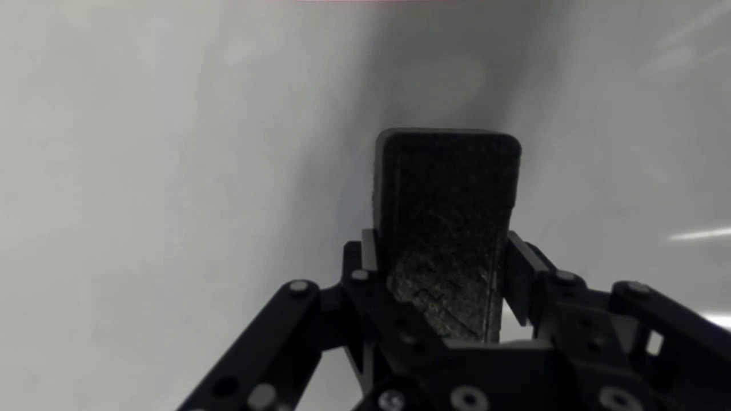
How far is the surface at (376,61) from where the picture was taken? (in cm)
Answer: 22.7
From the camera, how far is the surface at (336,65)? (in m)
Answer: 0.221
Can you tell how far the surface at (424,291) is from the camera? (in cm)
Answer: 15.4
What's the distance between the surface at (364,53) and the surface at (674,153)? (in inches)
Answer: 8.4
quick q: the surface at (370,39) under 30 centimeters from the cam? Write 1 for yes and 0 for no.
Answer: 1
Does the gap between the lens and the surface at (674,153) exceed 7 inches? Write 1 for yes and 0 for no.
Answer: 1
